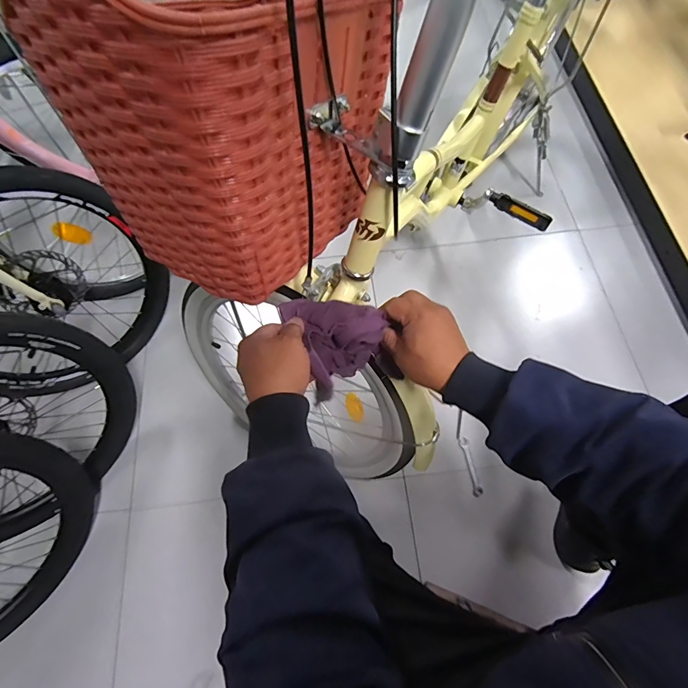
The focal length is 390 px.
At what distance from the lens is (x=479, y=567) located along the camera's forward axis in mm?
811

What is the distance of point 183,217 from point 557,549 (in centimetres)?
89.2

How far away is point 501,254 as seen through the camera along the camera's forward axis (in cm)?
108.7

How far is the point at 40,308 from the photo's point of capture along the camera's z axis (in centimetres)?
72.6

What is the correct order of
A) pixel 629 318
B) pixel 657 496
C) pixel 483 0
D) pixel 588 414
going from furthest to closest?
1. pixel 483 0
2. pixel 629 318
3. pixel 588 414
4. pixel 657 496

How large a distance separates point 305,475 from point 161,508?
2.368ft

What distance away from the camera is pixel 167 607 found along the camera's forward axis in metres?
0.835

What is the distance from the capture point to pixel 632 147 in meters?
1.083

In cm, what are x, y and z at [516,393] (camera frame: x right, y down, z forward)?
(16.5, 4.7, 37.6)

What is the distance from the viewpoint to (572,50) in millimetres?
1199

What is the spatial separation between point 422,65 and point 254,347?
0.285m

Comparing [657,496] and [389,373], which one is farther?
[389,373]

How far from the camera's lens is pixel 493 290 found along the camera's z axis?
3.377 ft

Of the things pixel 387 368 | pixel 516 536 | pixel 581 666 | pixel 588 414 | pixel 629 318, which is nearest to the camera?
pixel 581 666

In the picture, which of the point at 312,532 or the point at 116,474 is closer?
the point at 312,532

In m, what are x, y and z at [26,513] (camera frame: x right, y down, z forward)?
(-0.581, 0.310, 0.719)

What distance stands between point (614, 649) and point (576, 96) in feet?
4.944

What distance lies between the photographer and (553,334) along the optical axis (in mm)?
975

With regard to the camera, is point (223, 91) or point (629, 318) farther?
point (629, 318)

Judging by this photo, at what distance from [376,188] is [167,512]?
857mm

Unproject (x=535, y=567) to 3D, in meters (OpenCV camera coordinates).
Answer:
(0.386, 0.451, 0.793)

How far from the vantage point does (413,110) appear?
0.322 metres

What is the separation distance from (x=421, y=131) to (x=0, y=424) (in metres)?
0.833
